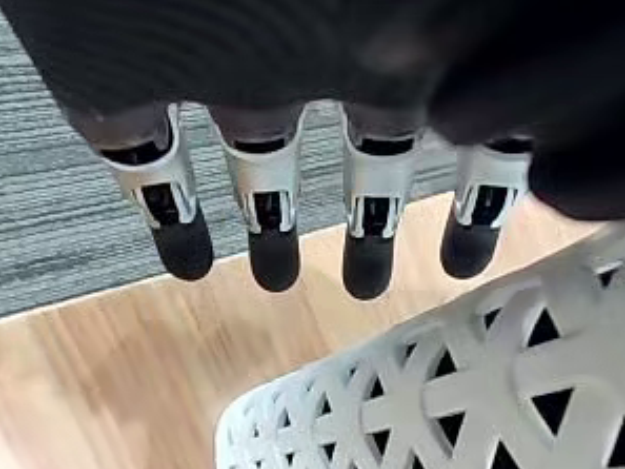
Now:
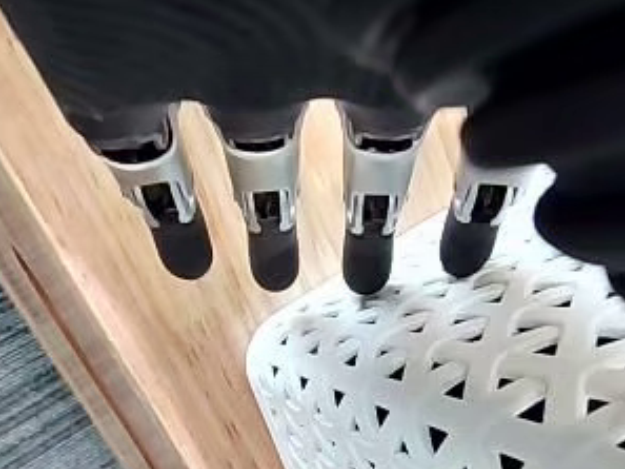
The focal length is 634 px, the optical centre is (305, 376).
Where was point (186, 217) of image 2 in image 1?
on the gripper
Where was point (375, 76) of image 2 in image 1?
on the gripper
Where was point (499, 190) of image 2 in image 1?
on the gripper
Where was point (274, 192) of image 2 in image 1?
on the gripper
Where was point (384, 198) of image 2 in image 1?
on the gripper
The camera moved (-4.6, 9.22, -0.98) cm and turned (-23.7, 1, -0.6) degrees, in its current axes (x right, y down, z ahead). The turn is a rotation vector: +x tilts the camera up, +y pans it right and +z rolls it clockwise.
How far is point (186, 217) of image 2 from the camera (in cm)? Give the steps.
Match in image 1: it moves with the camera, so can't triangulate
Depth by eye: about 12.6 cm
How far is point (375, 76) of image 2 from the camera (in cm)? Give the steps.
Match in image 1: it moves with the camera, so can't triangulate
Depth by eye: about 7.1 cm
